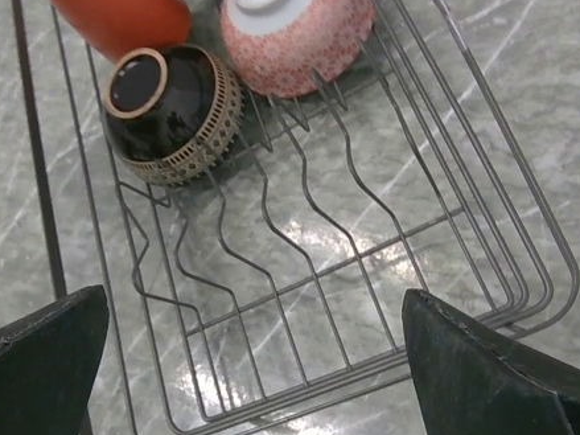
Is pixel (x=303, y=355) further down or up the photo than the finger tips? Down
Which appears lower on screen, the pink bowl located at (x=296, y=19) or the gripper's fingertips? The gripper's fingertips
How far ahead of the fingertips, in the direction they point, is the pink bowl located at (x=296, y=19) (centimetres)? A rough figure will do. About 24 centimetres
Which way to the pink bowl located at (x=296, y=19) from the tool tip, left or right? Right
